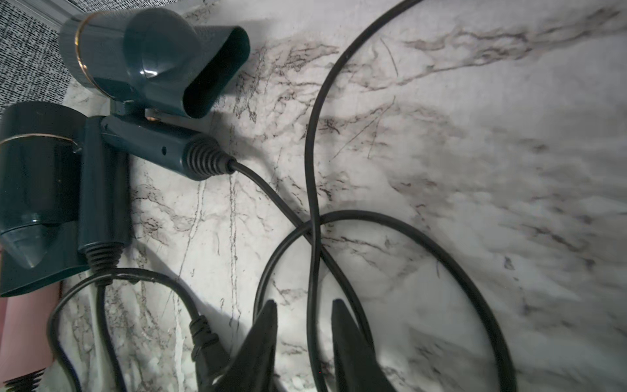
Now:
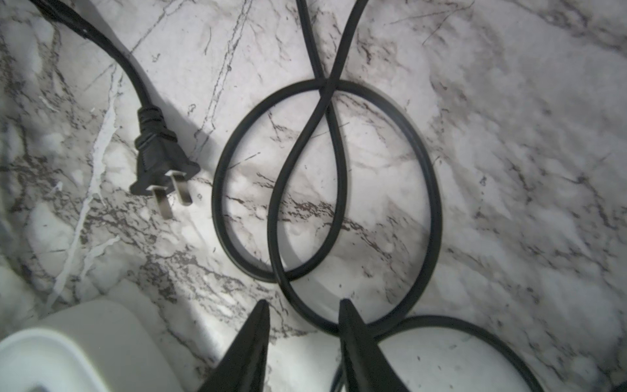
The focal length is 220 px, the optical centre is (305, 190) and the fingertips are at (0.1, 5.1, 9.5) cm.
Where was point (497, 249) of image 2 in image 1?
[586, 350]
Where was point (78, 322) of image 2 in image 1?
out of view
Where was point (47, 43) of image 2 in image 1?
[139, 292]
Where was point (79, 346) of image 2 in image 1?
out of view
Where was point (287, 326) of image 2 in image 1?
out of view
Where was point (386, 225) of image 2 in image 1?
[420, 360]
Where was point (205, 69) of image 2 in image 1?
[222, 266]
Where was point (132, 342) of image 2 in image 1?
out of view
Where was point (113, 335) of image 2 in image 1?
out of view
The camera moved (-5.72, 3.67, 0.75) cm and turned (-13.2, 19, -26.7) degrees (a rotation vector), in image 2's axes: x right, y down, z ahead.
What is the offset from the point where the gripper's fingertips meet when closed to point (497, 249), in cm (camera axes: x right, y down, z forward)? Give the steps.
Same point in image 1: (586, 350)
Lens distortion: small
With the camera's turn undone = (586, 350) rotated by (13.2, -19, 26.7) degrees = (375, 316)
Shift in x = 375 - 497 = -122 px
Pixels from centre = 375 - 305 = 70 px
Depth = (focal length × move right - pixels from centre × move ahead) / shift = (220 × (-5.72) - 70 × 0.75) / (-122) = (-1258.4 - 52.5) / (-122) = -1310.9 / (-122) = 10.7 cm
Right of the camera ≈ 9.4 cm
Down from the camera ≈ 2.7 cm
Offset = (right, down, depth) - fingertips = (9.4, 2.7, 10.7) - (0.1, 5.1, 9.5) = (9.3, -2.4, 1.2) cm
Between the fingers? no
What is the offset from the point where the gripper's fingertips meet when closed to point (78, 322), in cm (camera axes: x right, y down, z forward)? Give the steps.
Same point in image 1: out of view, so can't triangulate
Estimated depth ≈ 8.9 cm
Right of the camera ≈ -9.3 cm
Down from the camera ≈ 5.0 cm
Offset = (right, down, depth) - fingertips = (-9.3, 5.0, 8.9) - (0.1, 5.1, 9.5) = (-9.4, -0.1, -0.6) cm
Between the fingers? no
